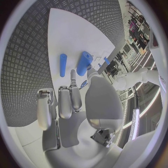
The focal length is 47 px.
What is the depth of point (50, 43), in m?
0.057
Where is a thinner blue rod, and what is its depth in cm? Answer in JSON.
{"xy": [63, 64], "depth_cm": 9.0}
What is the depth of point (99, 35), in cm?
10.7
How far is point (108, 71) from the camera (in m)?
1.743
